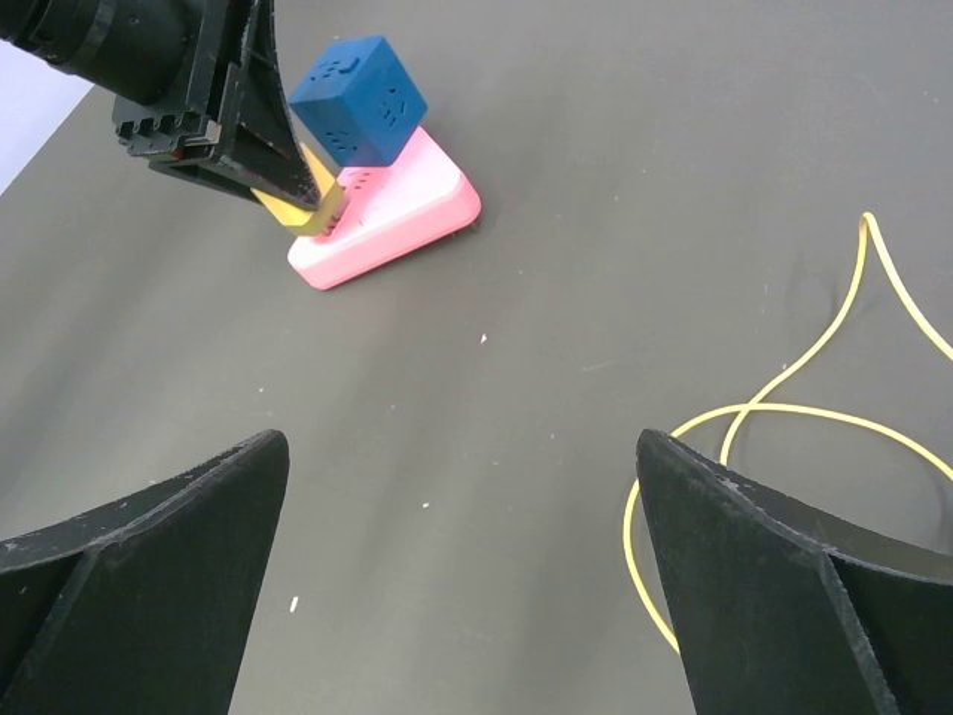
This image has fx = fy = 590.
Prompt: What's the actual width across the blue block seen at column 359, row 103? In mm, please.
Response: Probably around 75 mm.

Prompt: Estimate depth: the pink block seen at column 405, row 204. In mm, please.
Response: About 375 mm.

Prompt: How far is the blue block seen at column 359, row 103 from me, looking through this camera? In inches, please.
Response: I'd estimate 14.6 in.

